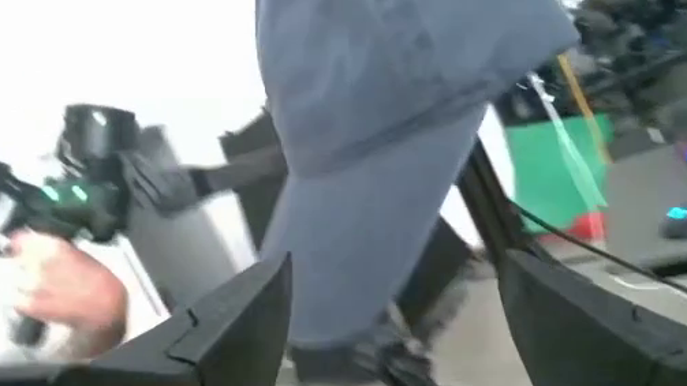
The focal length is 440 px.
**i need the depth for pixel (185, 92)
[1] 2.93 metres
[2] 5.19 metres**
1

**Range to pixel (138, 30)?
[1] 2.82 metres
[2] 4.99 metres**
1

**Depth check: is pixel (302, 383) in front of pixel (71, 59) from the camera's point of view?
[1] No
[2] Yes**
1

